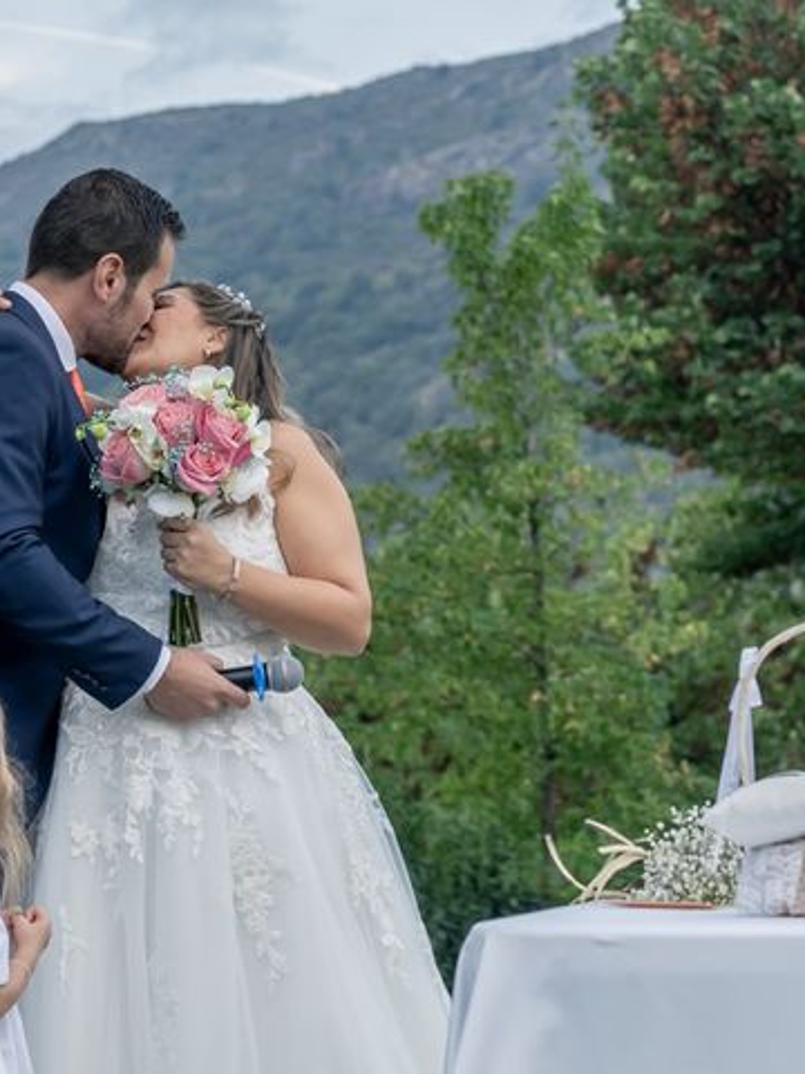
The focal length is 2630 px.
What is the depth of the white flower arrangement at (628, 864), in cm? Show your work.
Edges: (546, 854), (740, 854)
True size ≈ 31.6 cm
Apparent size = 740 - 546 = 194 px
Distance from the camera = focal length · true size / apparent size = 2630 · 31.6 / 194 = 428.4 cm
